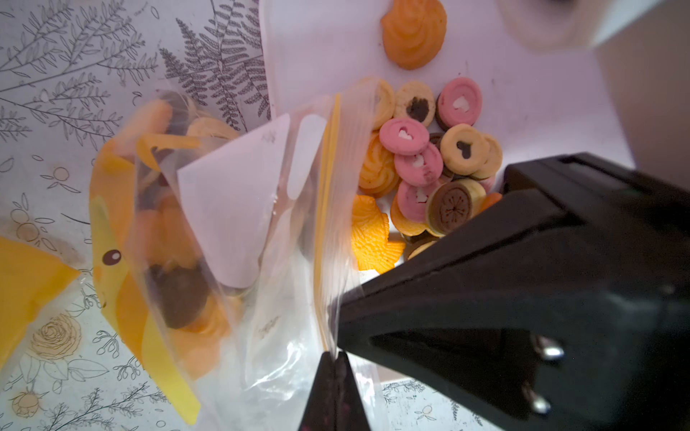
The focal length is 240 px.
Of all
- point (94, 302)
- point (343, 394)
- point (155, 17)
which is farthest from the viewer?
point (94, 302)

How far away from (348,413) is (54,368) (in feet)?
0.76

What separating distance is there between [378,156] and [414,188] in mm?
31

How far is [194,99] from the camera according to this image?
0.15 meters

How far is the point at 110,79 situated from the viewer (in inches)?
5.73

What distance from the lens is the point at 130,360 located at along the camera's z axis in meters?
0.17

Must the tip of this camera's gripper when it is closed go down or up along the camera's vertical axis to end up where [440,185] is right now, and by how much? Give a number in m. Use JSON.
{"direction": "up", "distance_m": 0.073}

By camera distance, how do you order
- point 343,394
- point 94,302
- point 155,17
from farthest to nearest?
1. point 94,302
2. point 155,17
3. point 343,394

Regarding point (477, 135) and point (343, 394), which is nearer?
point (343, 394)

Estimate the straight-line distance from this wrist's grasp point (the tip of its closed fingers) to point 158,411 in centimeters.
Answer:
18.1

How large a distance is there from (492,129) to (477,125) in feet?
0.04

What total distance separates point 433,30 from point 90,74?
209 mm

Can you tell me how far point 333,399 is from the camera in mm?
69

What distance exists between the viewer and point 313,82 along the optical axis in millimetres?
154

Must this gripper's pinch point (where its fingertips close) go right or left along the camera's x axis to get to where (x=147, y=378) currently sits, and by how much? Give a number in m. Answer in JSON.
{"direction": "left", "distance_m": 0.139}

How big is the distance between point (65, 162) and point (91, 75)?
5.2 centimetres

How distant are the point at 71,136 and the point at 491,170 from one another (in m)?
0.27

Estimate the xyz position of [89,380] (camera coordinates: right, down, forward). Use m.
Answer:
(-0.178, 0.105, 0.172)

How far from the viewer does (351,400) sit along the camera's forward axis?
0.07m

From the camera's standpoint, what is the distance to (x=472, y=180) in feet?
0.55

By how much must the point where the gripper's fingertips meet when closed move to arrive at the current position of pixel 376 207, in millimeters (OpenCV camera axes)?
(26, -61, 67)

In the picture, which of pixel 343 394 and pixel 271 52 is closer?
pixel 343 394

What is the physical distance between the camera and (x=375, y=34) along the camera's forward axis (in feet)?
0.51

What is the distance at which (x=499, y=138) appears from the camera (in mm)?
175

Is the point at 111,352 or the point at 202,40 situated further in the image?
the point at 111,352

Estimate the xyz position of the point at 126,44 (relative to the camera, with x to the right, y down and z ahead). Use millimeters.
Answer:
(-125, -100, 143)

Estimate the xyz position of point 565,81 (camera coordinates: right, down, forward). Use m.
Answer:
(0.166, -0.096, 0.174)
